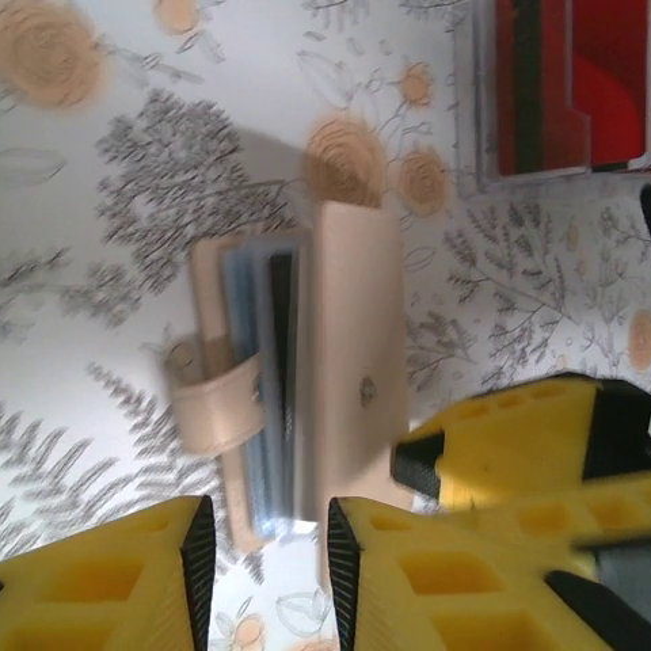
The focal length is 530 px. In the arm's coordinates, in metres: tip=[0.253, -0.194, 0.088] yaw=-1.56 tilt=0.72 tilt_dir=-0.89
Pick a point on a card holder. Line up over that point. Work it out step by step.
Card holder: at (350, 369)
Going straight down, the gripper lands at: (130, 439)
Gap right in the picture ≈ 0.051 m
Gap up in the picture ≈ 0.019 m
Picture right, in the arm's axes = (cos(yaw), sin(yaw)) = (cos(-1.56), sin(-1.56)) = (0.011, -1.000)
Picture up, in the arm's axes = (-sin(yaw), cos(yaw)) = (1.000, 0.011)
Move = gap right × picture right + gap up × picture up = 0.051 × (0.011, -1.000) + 0.019 × (1.000, 0.011) = (0.020, -0.051) m
New position = tip + move = (0.253, -0.194) + (0.020, -0.051) = (0.273, -0.245) m
Distance to move = √(0.020² + (-0.051)²) = 0.055 m
Lined up before moving (within 0.02 m)? 0.055 ≥ 0.02, so no
